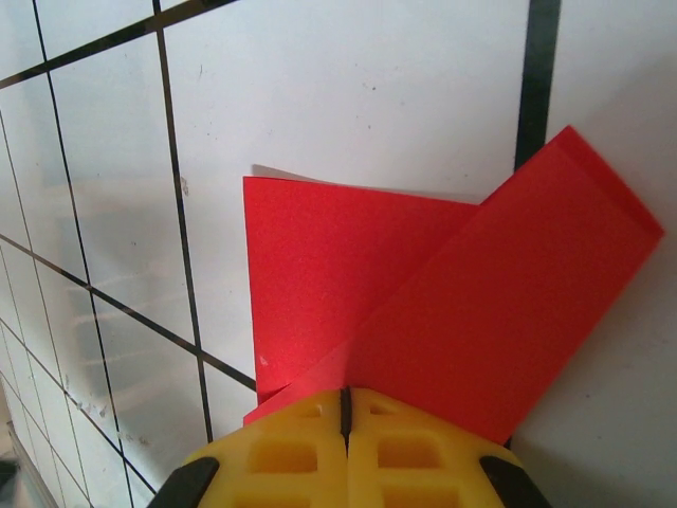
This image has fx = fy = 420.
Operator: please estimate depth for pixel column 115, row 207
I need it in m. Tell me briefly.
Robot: From the lens, pixel column 115, row 207 is about 0.160 m away.
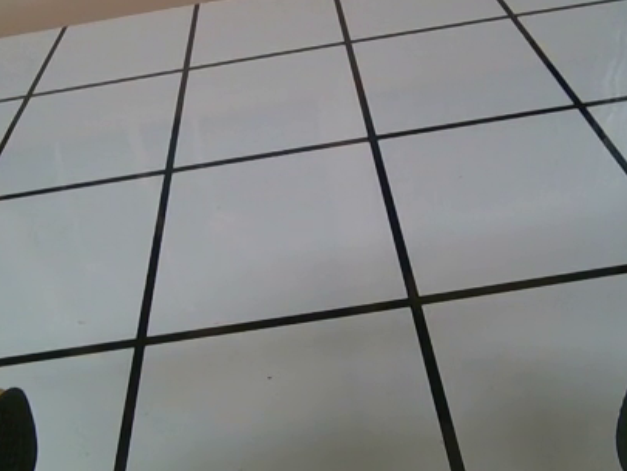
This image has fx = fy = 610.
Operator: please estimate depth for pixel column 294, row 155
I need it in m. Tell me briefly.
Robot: From the lens, pixel column 294, row 155 is about 0.291 m away.
